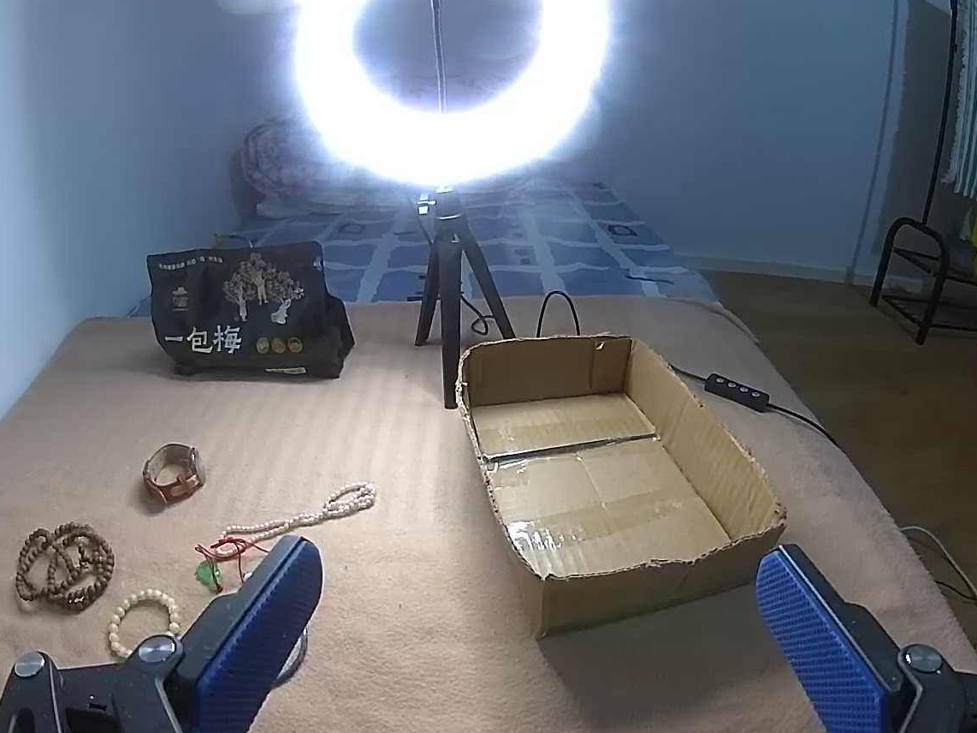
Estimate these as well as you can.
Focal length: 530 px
If air were blown at the black snack bag @ (223, 307) from the photo's middle outward, which way would the black snack bag @ (223, 307) be pushed, left or right?
left
If you nudge a selection box from the small tripod @ (452, 241) to the brown leather watch @ (167, 458) on this image using arrow keys, do you press left or right?
left
If an object sitting exactly at the photo's centre swapped places with the black snack bag @ (223, 307), which way would that object move, left or right?
left
Swinging the camera right or left: which one points it more at the brown leather watch @ (167, 458)?
left
